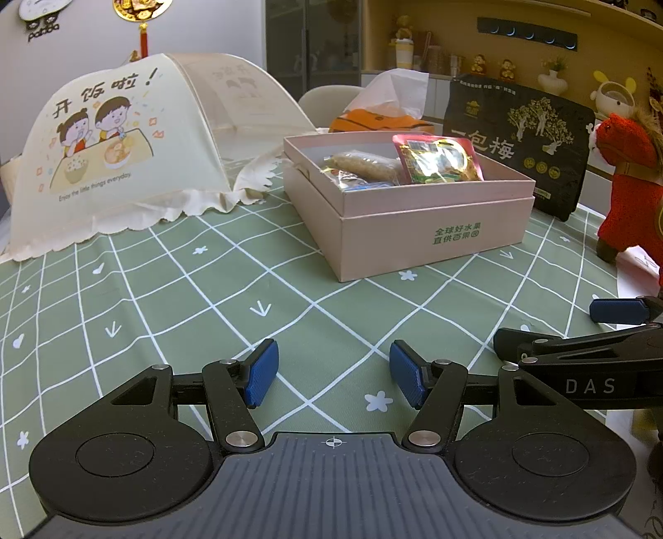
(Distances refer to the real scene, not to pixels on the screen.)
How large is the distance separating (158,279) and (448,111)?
46.8 cm

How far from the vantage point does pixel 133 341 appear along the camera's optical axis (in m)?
0.17

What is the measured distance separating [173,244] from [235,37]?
2.01m

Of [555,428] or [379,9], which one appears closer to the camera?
[555,428]

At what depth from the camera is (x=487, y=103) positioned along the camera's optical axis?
0.36 m

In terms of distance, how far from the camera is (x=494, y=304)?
199mm

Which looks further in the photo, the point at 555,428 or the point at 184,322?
the point at 184,322

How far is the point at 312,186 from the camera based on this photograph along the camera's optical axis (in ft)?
0.80

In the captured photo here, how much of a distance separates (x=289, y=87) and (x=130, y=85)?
1692mm

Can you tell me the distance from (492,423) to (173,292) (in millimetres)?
219

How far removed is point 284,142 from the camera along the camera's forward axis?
322 millimetres

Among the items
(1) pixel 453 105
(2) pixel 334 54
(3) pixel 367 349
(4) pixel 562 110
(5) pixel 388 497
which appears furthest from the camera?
(2) pixel 334 54

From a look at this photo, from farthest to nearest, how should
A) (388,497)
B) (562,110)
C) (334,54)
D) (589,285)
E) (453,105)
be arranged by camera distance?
(334,54) → (453,105) → (562,110) → (589,285) → (388,497)

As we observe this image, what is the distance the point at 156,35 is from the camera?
117.5cm

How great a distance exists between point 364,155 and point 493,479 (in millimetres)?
327

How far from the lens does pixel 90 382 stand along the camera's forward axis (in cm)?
13.7

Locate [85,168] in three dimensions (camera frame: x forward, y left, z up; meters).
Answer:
(0.288, 0.318, 0.135)

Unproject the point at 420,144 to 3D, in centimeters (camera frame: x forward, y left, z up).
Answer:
(28.0, -8.7, 12.8)

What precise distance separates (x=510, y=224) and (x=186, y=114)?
38.7cm

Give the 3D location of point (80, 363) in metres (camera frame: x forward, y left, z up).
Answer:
(0.146, 0.165, -0.059)

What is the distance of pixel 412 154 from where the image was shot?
27.2 centimetres

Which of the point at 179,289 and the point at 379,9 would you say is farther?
the point at 379,9

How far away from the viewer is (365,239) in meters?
0.21
